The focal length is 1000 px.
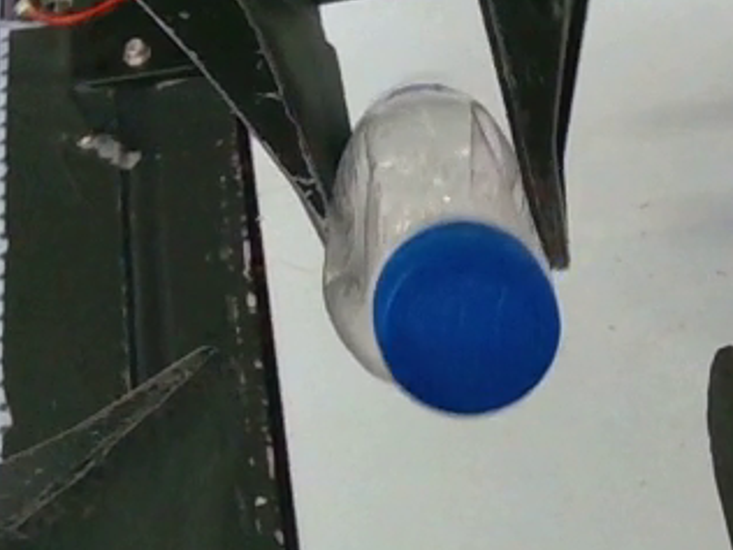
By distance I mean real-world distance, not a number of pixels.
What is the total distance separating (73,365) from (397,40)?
23.7 cm

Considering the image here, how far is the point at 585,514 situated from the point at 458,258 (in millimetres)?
311

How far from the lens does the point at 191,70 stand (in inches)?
21.11

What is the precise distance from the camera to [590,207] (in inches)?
19.49

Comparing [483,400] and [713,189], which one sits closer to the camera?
[483,400]

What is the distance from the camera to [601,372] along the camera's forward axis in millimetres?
461

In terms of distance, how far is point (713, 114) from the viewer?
51.0 cm

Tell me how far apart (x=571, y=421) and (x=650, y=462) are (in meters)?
0.040

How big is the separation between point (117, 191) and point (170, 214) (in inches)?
1.21

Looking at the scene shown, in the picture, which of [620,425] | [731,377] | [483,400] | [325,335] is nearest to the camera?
[731,377]

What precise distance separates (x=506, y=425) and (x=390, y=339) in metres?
0.309

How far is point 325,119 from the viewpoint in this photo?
0.241 metres

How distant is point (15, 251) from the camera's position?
1.662 feet

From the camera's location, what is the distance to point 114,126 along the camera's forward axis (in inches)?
20.90

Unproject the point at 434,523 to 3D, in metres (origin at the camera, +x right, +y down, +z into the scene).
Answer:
(0.031, 0.109, 0.442)

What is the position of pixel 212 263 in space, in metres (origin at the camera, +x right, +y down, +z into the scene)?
(-0.073, -0.006, 0.497)

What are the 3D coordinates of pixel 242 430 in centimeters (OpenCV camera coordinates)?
(-5.5, 7.0, 46.4)

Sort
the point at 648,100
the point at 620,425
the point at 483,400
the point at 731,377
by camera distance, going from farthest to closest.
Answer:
the point at 648,100 > the point at 620,425 > the point at 483,400 > the point at 731,377

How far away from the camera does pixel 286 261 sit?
0.497 metres

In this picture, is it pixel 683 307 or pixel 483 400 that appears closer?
pixel 483 400

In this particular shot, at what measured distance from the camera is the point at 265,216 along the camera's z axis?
507 millimetres

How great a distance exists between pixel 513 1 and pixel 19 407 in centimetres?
35.4

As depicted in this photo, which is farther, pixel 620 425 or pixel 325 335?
pixel 325 335
